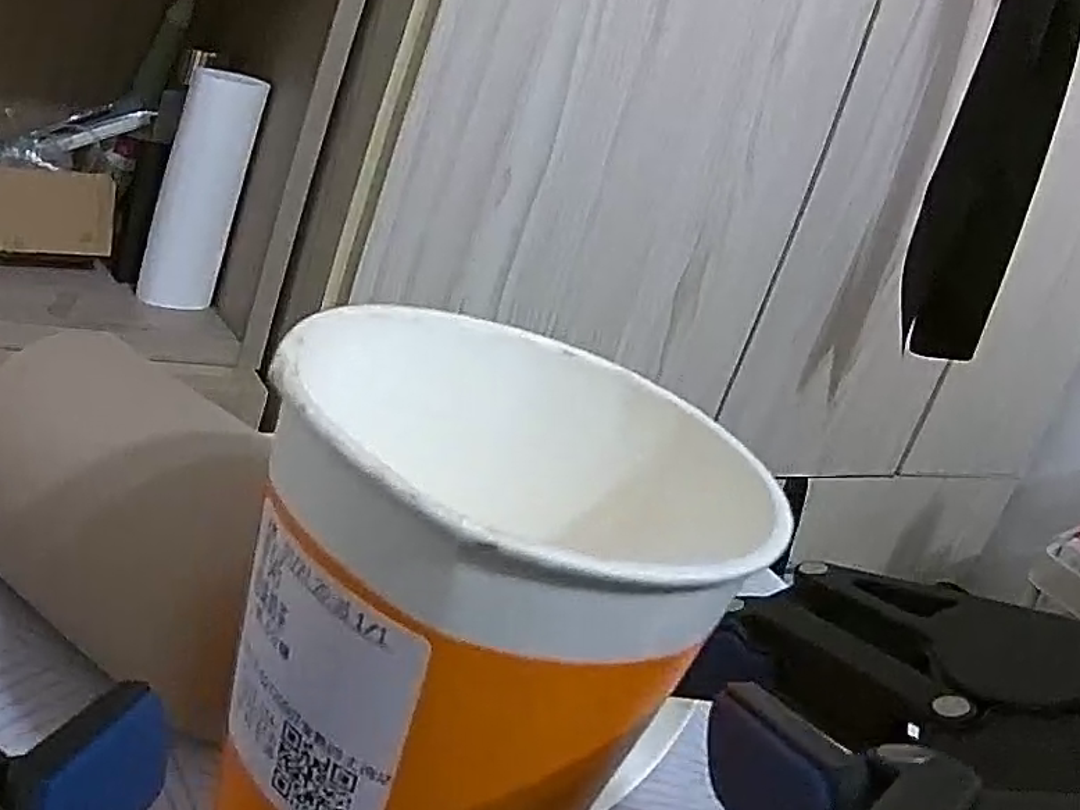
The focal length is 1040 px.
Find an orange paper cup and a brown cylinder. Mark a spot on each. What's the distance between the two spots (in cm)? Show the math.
Orange paper cup: at (618, 510), depth: about 19.1 cm
Brown cylinder: at (102, 485), depth: about 23.9 cm
Difference in the image plane: about 11.3 cm
Depth difference = 23.9 - 19.1 = 4.8 cm
Straight-line distance = sqrt(difference in the image plane^2 + depth difference^2) = sqrt(11.3^2 + 4.8^2) = 12.3 cm
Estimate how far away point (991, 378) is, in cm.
112.2
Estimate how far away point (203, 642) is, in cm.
22.6
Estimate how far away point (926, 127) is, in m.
0.818
